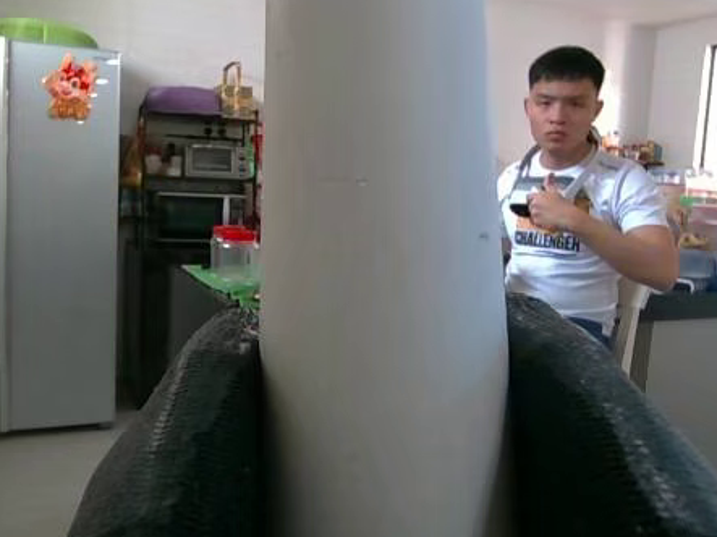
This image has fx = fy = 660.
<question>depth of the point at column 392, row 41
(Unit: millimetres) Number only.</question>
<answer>74</answer>
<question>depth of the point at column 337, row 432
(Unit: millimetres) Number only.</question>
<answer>73</answer>
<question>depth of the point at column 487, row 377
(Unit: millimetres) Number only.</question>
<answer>75</answer>
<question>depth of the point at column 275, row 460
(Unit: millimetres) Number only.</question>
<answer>76</answer>
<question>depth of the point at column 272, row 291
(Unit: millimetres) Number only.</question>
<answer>77</answer>
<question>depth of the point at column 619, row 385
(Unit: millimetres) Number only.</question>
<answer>72</answer>
